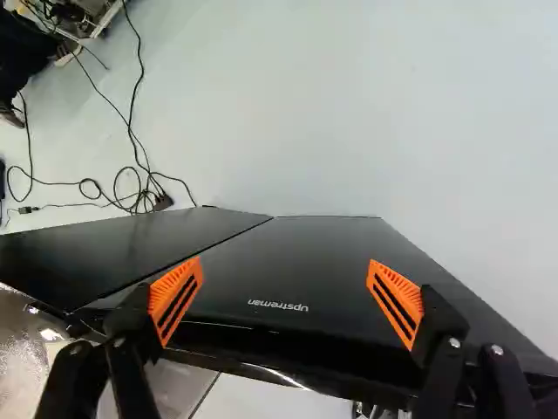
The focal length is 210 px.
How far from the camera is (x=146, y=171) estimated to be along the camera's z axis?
1.17 m

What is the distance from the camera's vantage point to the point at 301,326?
0.20 meters

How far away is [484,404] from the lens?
91mm

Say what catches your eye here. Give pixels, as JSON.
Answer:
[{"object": "black door", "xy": [313, 254]}]

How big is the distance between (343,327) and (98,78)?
1764 millimetres

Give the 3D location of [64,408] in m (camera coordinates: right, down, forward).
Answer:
(-0.085, 0.072, 0.073)

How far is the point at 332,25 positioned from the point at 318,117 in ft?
1.16

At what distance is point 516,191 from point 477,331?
88.1cm

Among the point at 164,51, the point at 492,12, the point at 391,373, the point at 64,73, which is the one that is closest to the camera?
the point at 391,373

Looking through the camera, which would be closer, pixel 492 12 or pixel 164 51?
pixel 492 12

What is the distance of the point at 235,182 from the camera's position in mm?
1037

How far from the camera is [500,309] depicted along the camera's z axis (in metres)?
0.78

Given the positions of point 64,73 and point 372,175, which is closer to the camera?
point 372,175

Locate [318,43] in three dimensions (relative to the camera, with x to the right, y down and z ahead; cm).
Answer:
(12.9, -72.2, 85.4)

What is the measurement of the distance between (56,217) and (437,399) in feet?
6.84

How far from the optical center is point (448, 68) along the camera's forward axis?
0.75m

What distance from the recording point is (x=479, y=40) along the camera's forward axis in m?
0.71

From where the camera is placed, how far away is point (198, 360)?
0.19 metres
